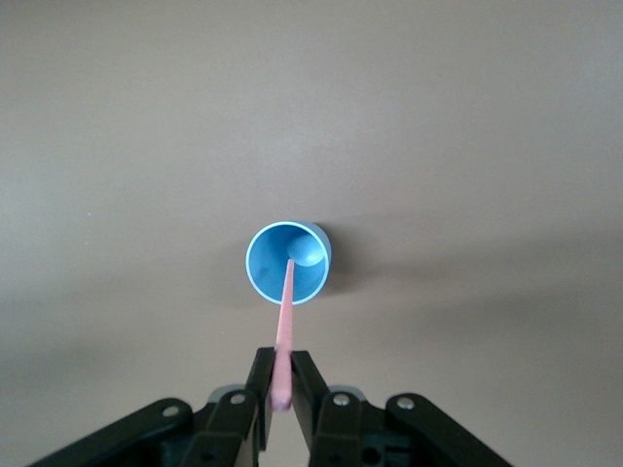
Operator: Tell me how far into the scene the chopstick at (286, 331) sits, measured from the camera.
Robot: roughly 17.7 centimetres
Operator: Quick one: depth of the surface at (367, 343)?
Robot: roughly 45.6 centimetres
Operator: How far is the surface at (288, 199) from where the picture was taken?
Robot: roughly 44.8 centimetres
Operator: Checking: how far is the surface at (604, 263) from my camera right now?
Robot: roughly 40.3 centimetres
